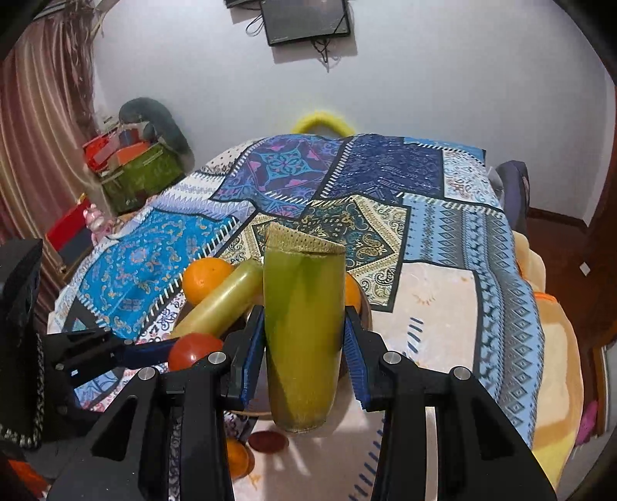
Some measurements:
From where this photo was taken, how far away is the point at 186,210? 41.8 cm.
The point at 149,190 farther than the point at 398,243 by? 91.8 cm.
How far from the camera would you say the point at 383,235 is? 30.2 cm.
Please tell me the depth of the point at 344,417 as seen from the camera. 15.3 cm.
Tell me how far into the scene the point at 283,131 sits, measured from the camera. 118.0 cm.
